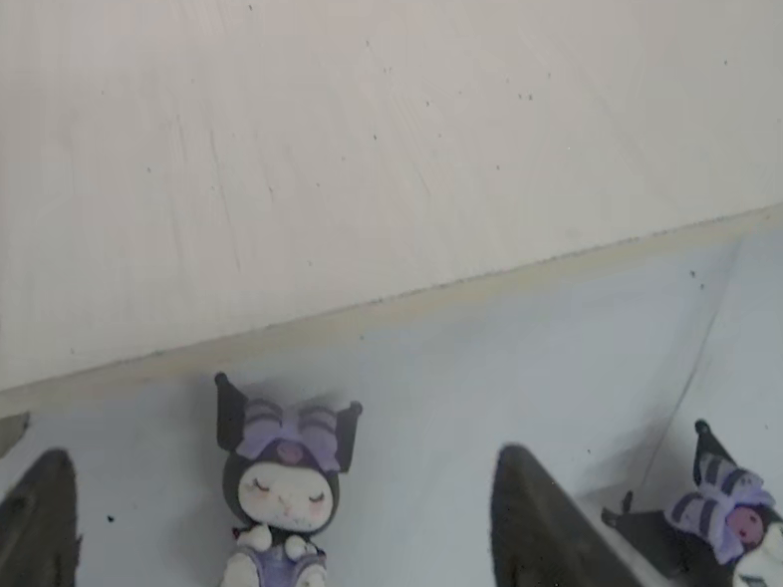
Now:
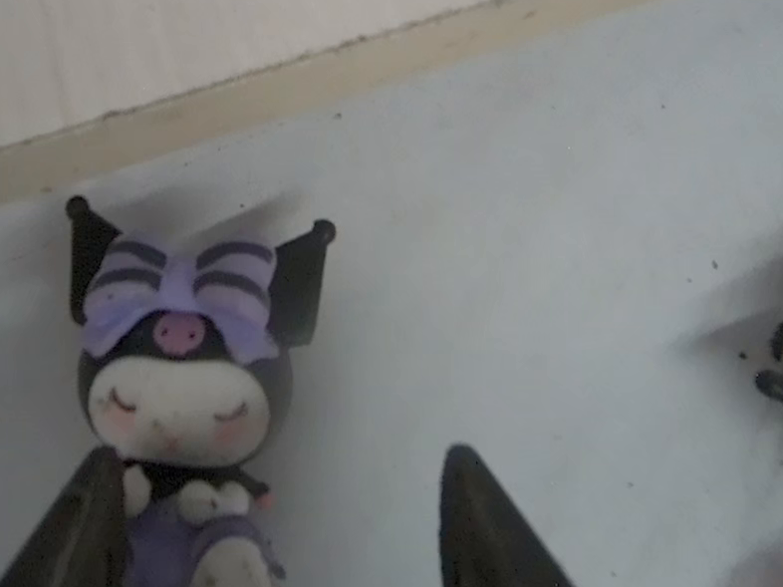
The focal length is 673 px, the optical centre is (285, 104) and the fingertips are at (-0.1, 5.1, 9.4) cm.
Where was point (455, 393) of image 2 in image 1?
[431, 512]
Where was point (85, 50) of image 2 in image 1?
[258, 295]
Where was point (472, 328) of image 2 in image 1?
[442, 474]
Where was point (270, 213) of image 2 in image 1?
[331, 396]
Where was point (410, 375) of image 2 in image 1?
[405, 498]
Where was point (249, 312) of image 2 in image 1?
[329, 443]
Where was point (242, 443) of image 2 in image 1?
[320, 517]
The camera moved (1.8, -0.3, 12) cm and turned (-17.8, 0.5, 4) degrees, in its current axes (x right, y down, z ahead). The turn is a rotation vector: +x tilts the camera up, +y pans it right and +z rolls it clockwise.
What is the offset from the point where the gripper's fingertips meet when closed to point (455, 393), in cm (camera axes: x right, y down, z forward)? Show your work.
Match in image 1: (431, 512)
Lens distortion: small, but non-square pixels can throw off triangulation
Depth ≈ 13.5 cm
Right of the camera ≈ 3.4 cm
Down from the camera ≈ 5.4 cm
Offset = (right, down, depth) - fingertips = (3.4, 5.4, 13.5) - (-0.1, 5.1, 9.4) = (3.5, 0.3, 4.1) cm
Would the fingertips close on that exact spot? no
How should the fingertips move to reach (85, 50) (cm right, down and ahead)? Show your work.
Match in image 1: (258, 295)
Lens distortion: small
Without the rotation = (258, 295) rotated by (17.8, -0.5, -4) degrees = (259, 83)
Shift in x = 259 - 85 = 174 px
Pixels from centre = 259 - 285 = -26 px
Depth = (focal length × move right - pixels from centre × move ahead) / shift = (673 × 1.8 - (-26) × 12) / 174 = (1211.4 - (-312)) / 174 = 1523.4 / 174 = 8.8 cm
Right of the camera = (x - centre x) × depth / focal length = (85 - 285) × 8.8 / 673 = -2.6 cm
Down from the camera = (y - centre y) × depth / focal length = (50 - 104) × 8.8 / 673 = -0.7 cm
Offset = (right, down, depth) - fingertips = (-2.6, -0.7, 8.8) - (-0.1, 5.1, 9.4) = (-2.5, -5.8, -0.6) cm
Would the fingertips close on that exact spot? no
